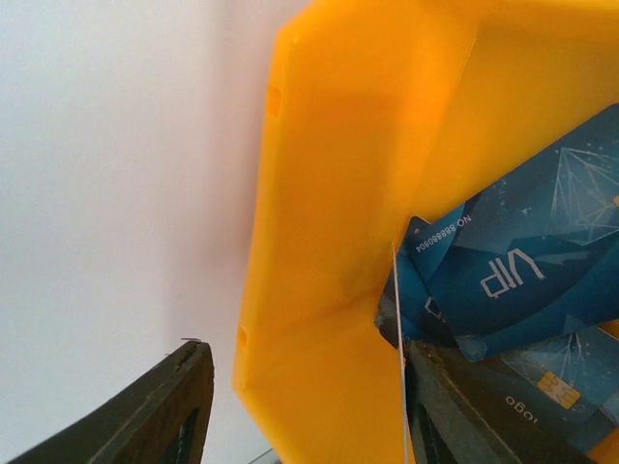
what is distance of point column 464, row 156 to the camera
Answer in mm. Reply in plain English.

It's about 142 millimetres away.

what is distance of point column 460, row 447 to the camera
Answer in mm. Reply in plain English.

It's about 65 millimetres away.

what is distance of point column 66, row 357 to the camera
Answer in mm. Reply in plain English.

It's about 153 millimetres away.

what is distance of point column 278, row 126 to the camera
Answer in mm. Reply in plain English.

It's about 102 millimetres away.

